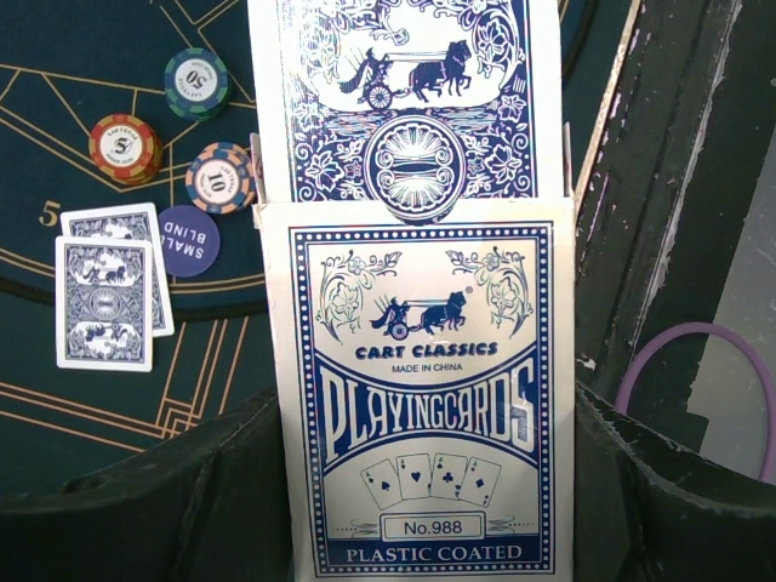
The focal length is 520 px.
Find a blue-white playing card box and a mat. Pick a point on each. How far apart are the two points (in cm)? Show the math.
Blue-white playing card box: at (424, 414), depth ~ 11.1 cm
Mat: at (12, 346), depth ~ 34.6 cm
Offset across the image ~ 29.4 cm
Depth offset = 34.6 - 11.1 = 23.5 cm
Straight-line distance = sqrt(offset across the image**2 + depth offset**2) = sqrt(29.4**2 + 23.5**2) = 37.6 cm
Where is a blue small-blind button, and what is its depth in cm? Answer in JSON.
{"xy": [187, 240], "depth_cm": 34.1}
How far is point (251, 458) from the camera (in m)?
0.094
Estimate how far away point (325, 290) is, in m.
0.107
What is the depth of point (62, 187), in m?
0.340
